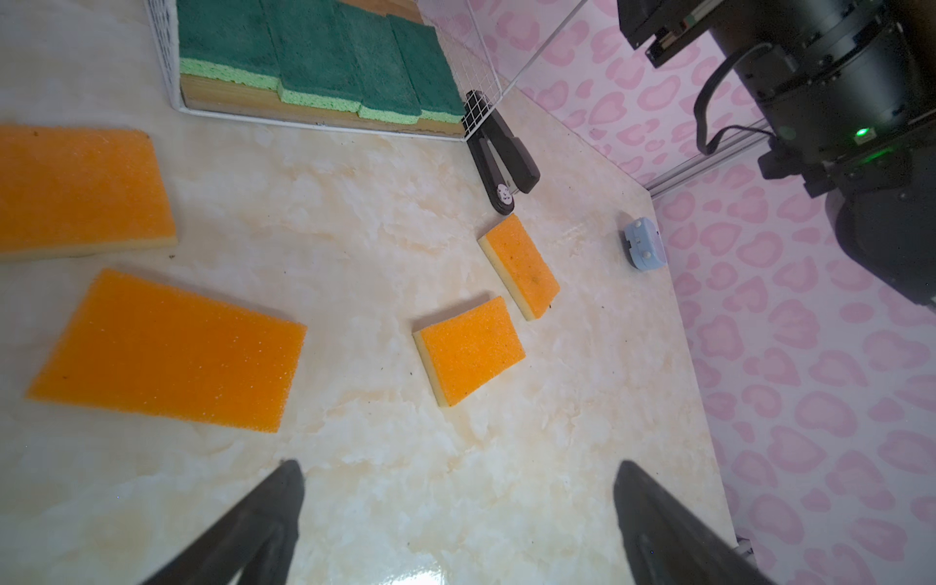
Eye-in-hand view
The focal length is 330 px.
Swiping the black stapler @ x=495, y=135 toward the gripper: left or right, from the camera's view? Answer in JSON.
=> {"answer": "left"}
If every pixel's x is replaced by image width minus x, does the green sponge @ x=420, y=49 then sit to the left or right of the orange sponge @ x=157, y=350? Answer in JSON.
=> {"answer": "left"}
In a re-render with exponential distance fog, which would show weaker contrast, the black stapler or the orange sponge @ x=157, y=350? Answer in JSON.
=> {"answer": "the black stapler"}
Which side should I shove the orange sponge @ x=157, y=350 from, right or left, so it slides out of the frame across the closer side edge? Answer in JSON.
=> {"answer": "right"}
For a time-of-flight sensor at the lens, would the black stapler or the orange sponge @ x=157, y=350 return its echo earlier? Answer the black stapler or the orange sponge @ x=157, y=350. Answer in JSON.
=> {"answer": "the orange sponge"}
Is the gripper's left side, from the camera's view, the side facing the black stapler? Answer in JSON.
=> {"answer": "no"}
